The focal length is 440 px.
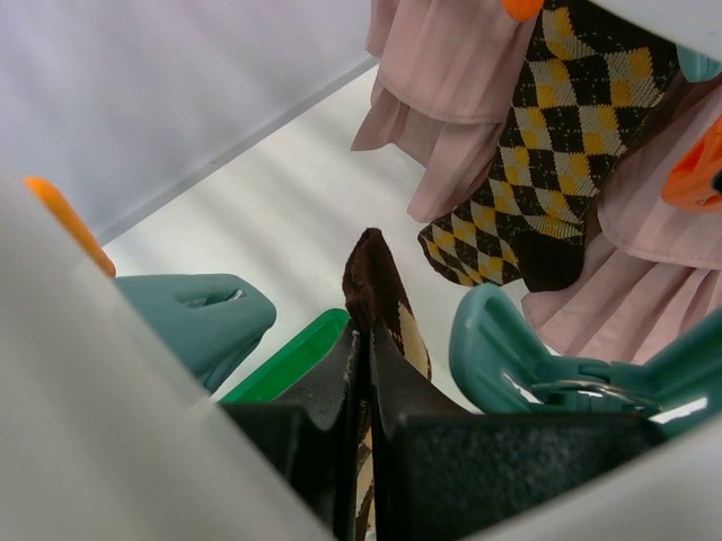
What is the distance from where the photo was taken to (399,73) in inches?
11.06

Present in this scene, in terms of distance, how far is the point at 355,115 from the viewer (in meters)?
0.66

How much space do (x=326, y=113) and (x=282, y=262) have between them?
0.854ft

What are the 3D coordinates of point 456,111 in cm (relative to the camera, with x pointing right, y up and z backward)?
(5.4, 9.8, -26.7)

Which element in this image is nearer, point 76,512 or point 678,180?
point 76,512

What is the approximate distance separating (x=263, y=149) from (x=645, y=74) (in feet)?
1.75

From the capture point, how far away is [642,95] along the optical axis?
0.19m

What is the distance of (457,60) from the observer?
253mm

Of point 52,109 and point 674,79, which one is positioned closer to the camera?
point 674,79

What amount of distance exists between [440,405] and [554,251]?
226 mm

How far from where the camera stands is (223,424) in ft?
0.11

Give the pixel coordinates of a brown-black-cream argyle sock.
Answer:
(384,299)

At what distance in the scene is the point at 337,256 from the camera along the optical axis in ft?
1.80

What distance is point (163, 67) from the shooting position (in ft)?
1.69

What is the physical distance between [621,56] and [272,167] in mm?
498

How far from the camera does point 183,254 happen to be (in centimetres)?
56.1

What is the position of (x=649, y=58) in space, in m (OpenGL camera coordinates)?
(0.118, 0.089, -0.182)

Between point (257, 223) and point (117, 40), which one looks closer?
point (117, 40)
